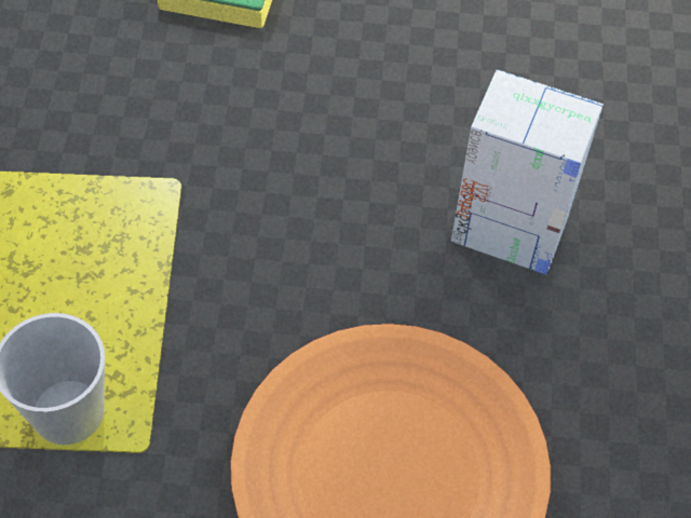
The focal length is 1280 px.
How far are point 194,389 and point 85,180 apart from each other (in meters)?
0.243

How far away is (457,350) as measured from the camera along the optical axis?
1.105 metres

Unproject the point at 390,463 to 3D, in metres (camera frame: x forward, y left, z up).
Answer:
(1.067, -0.037, -0.170)

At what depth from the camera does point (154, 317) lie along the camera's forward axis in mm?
1136

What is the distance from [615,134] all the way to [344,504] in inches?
18.44

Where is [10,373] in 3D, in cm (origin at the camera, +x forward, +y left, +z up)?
(103.0, 26.8, -9.2)

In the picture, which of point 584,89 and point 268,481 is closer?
point 268,481

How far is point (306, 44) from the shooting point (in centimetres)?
130.8

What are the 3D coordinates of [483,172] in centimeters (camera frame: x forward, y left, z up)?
(108.2, -11.6, 7.3)

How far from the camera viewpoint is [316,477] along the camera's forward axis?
3.475 ft

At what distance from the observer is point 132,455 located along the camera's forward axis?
3.510 ft

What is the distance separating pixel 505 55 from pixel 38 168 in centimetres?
47.9

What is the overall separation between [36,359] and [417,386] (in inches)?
12.60

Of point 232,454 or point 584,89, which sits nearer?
point 232,454

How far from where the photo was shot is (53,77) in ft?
4.193

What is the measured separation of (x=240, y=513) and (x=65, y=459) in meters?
0.159

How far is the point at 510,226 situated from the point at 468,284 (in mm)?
71

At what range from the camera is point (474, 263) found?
117.6 centimetres

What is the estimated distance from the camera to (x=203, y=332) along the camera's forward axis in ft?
3.714

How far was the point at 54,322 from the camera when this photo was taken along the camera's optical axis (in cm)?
103.3
